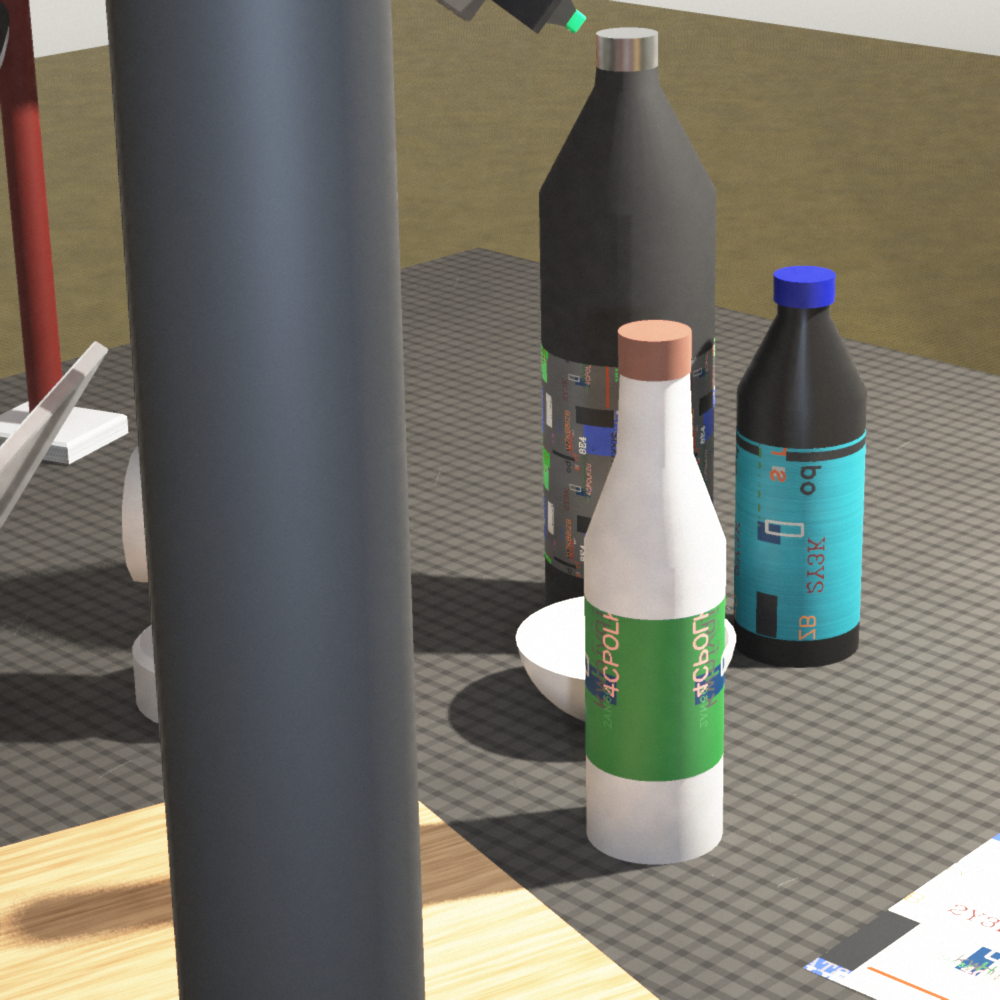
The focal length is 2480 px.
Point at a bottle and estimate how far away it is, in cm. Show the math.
Position in the image: (654, 621)
Opposite edges: (655, 320), (655, 863)
Size in the image = 863 - 320 = 543 px
Real size: about 23.5 cm
Depth = focal length * real size / size in the image = 2480 * 23.5 / 543 = 107.3 cm
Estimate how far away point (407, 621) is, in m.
0.54
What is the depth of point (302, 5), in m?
0.48
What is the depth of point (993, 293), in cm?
399.7
